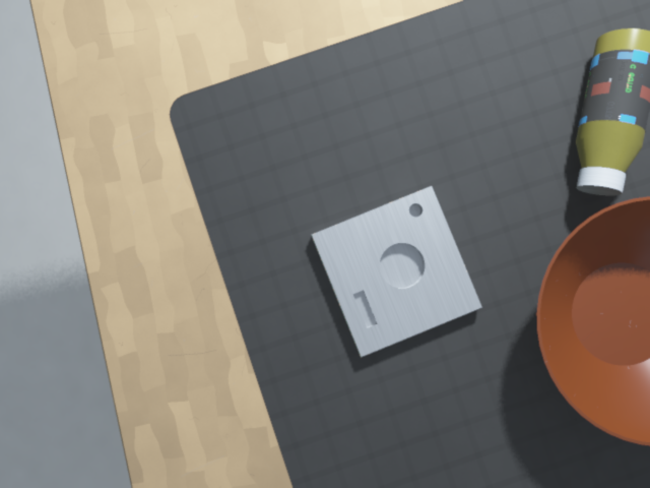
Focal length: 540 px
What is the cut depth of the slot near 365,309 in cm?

About 0.5 cm.

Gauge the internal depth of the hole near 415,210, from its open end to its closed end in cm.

About 1.0 cm.

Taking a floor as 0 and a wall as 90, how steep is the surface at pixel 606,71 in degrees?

About 53°.

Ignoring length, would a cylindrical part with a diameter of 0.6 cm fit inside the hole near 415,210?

Yes.

